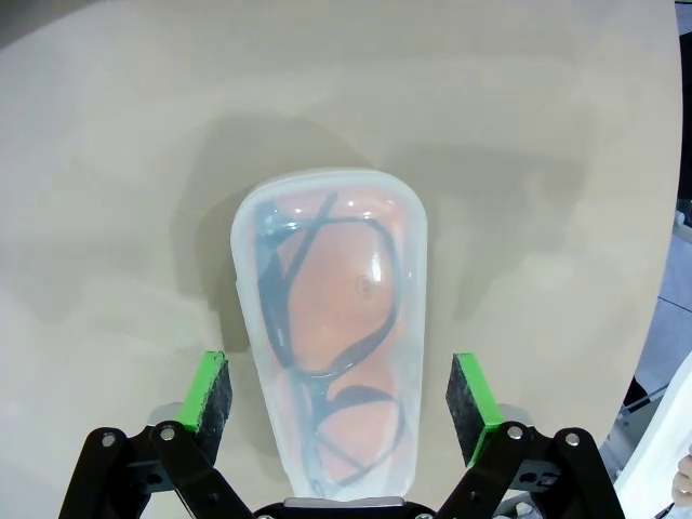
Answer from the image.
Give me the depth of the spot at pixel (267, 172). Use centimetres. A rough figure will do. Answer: Approximately 13 centimetres.
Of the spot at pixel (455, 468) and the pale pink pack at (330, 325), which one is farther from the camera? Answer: The spot at pixel (455, 468).
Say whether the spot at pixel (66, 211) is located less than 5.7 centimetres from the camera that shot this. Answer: No.
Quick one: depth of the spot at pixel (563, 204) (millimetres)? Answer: Approximately 155 millimetres.
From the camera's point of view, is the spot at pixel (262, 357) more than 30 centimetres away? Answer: No.
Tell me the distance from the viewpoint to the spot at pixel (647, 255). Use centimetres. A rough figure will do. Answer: Approximately 18 centimetres.
